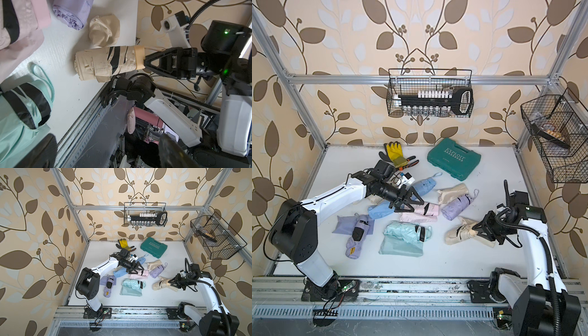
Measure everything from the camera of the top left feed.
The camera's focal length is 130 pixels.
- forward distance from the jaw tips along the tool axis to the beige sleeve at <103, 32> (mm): 233
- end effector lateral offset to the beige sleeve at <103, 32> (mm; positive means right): -8
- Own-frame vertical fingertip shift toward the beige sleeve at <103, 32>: up
